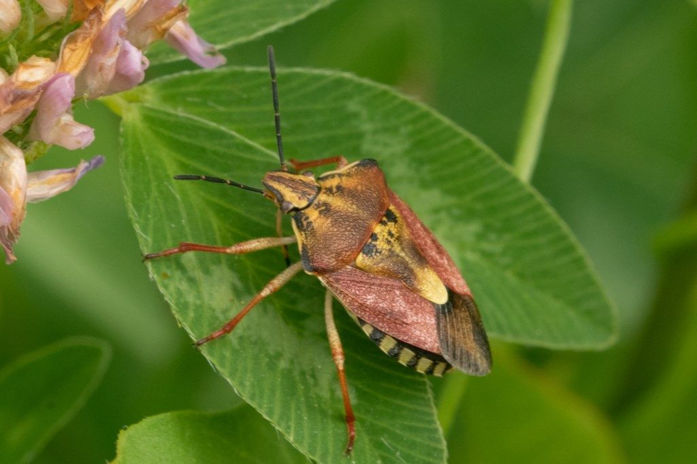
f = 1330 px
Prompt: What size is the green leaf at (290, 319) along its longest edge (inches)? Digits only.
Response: 0.9

